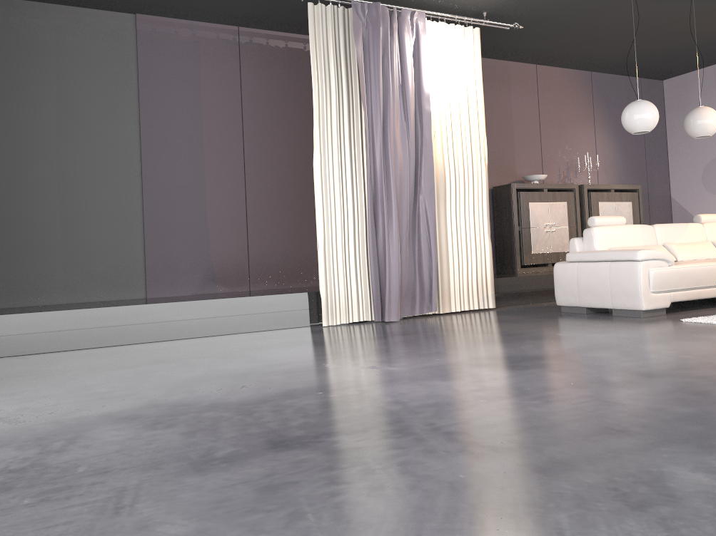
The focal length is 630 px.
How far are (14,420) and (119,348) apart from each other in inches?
87.1

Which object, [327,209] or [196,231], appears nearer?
[327,209]

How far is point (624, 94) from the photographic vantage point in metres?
8.91

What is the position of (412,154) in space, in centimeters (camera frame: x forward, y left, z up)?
(575, -50, 104)

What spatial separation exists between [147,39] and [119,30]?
255 millimetres

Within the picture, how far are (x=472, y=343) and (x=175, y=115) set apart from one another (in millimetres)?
3764

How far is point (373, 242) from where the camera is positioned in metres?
5.54

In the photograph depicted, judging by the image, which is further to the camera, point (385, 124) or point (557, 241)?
point (557, 241)

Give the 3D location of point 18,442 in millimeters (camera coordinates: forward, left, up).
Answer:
(2201, 1162, -597)

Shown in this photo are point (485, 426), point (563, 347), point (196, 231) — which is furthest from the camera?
point (196, 231)

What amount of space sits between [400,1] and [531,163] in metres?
3.10

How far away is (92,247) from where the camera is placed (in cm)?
573

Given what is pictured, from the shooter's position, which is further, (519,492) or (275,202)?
(275,202)

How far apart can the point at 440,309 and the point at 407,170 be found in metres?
1.36

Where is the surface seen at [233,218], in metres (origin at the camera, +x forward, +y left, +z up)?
(6.30, 1.24, 0.50)

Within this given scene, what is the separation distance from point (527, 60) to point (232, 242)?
4513mm

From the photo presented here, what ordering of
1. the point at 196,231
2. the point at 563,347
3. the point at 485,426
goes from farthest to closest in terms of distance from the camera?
the point at 196,231 > the point at 563,347 > the point at 485,426

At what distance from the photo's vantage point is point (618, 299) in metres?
5.10

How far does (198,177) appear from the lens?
20.2 feet

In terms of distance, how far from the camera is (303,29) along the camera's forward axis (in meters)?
6.51

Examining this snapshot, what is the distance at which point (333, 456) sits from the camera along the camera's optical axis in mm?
1866

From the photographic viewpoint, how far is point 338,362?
11.6 ft

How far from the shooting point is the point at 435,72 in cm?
603
